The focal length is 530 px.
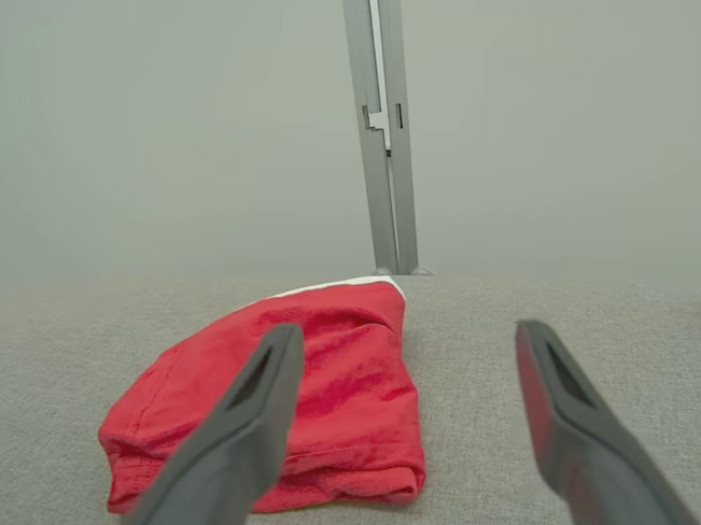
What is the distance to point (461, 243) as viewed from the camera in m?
0.845

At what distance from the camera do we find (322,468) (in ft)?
0.881

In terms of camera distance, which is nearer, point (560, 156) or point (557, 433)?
point (557, 433)

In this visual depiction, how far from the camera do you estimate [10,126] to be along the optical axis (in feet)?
3.311

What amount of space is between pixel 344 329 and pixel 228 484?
0.903 ft

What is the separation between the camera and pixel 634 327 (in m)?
0.381

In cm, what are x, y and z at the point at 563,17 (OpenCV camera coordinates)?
(27.7, -31.8, 68.8)

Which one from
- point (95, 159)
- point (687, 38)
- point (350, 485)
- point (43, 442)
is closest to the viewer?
point (350, 485)

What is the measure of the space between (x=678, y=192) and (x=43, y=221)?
111.2 centimetres

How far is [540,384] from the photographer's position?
0.286 feet

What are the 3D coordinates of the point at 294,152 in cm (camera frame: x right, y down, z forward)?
(-8.7, -17.4, 86.9)

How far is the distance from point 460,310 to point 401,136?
1.434 ft

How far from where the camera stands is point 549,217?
78.8cm

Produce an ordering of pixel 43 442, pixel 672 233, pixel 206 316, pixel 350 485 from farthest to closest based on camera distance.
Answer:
pixel 672 233, pixel 206 316, pixel 43 442, pixel 350 485

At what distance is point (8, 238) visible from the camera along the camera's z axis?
3.664 feet

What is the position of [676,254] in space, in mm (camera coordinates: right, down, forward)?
(481, -12, 751)

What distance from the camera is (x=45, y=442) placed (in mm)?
349

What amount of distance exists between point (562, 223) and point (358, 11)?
42.4 cm

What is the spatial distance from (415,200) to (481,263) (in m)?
0.147

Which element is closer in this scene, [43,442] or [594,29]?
[43,442]

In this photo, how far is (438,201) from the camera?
2.721ft

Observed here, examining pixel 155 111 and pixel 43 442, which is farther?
pixel 155 111

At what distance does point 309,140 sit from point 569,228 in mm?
422
